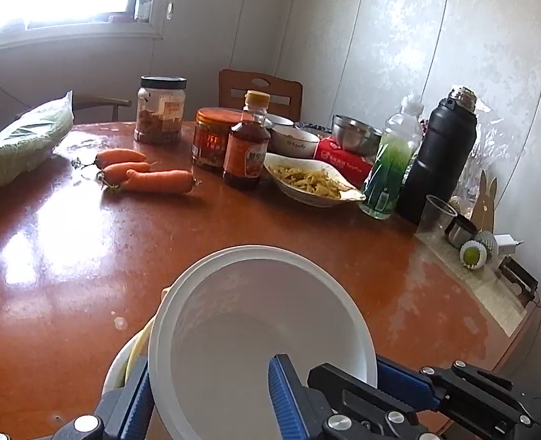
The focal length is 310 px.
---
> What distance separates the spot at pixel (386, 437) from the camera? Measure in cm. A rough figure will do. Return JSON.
{"value_cm": 7}
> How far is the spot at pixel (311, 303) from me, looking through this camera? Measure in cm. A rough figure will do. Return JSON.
{"value_cm": 16}
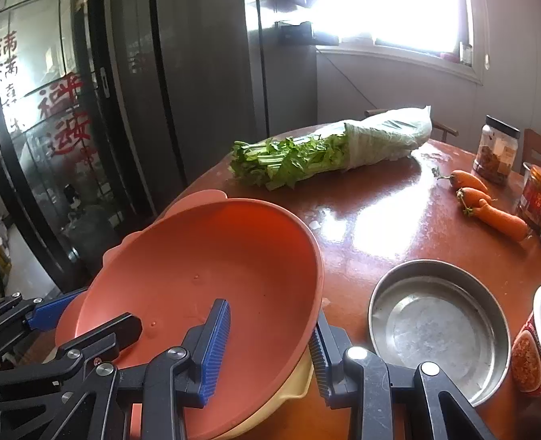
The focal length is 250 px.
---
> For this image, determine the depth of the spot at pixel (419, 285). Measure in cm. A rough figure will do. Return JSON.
{"value_cm": 19}
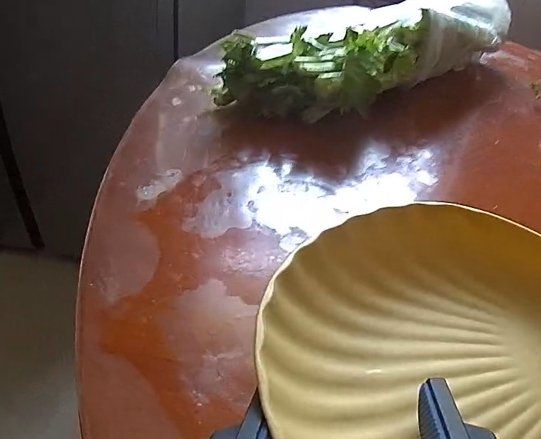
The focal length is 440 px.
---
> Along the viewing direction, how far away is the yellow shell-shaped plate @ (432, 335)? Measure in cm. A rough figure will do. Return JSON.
{"value_cm": 14}
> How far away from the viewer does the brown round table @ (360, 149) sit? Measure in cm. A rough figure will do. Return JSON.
{"value_cm": 29}
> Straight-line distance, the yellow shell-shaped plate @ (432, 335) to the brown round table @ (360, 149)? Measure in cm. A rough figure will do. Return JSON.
{"value_cm": 17}
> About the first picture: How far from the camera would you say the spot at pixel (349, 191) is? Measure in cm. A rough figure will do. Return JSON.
{"value_cm": 55}
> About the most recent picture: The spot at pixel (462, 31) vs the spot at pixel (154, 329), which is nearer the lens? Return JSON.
{"value": "spot at pixel (154, 329)"}
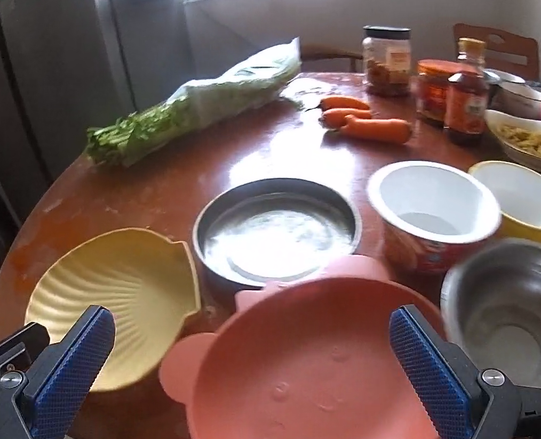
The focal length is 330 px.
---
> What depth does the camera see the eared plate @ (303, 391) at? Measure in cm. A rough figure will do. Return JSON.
{"value_cm": 17}
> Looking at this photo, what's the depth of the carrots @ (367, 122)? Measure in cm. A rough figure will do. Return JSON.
{"value_cm": 42}
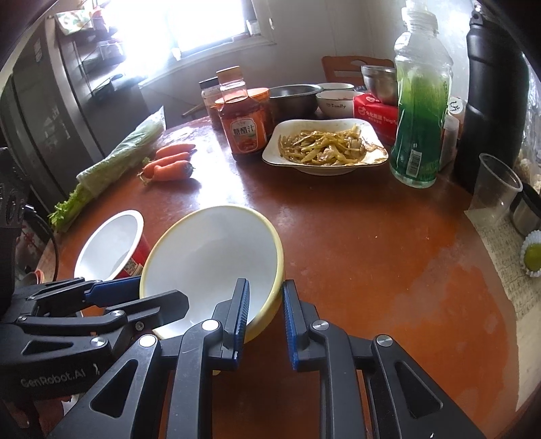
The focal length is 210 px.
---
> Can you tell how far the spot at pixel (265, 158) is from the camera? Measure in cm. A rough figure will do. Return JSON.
{"value_cm": 24}
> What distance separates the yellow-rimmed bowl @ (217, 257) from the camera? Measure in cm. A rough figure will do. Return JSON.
{"value_cm": 17}
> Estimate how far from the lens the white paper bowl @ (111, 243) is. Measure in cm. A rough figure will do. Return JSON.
{"value_cm": 20}
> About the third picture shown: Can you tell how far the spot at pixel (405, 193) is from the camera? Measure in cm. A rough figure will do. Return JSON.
{"value_cm": 25}
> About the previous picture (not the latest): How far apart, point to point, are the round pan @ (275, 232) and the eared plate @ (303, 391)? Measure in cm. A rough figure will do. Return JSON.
{"value_cm": 15}
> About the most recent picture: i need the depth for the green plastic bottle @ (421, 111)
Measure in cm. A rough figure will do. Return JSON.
{"value_cm": 15}
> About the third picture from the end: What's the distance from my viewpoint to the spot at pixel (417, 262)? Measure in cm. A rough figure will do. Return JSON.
{"value_cm": 16}
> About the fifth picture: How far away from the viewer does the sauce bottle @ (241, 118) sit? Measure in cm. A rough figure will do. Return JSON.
{"value_cm": 26}
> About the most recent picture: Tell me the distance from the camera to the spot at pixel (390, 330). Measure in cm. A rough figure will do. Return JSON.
{"value_cm": 12}
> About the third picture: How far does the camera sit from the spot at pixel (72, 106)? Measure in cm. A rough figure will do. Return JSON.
{"value_cm": 90}
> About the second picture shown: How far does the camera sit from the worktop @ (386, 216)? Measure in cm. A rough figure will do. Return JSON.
{"value_cm": 28}
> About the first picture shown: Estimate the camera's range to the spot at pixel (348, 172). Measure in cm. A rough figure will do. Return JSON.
{"value_cm": 61}
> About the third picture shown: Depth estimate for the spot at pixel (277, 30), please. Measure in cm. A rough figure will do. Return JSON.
{"value_cm": 51}
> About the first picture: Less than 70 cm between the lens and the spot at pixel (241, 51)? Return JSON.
{"value": false}
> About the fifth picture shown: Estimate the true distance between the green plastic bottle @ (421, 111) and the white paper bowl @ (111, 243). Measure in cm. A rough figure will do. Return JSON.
{"value_cm": 37}
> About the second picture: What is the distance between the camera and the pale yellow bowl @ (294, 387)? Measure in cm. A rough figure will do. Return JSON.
{"value_cm": 11}
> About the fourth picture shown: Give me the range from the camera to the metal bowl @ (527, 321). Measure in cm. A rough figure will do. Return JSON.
{"value_cm": 18}
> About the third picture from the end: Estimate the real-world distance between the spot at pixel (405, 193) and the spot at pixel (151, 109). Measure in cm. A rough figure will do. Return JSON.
{"value_cm": 20}
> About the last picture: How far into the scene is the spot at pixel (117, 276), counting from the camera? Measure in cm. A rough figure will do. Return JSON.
{"value_cm": 14}
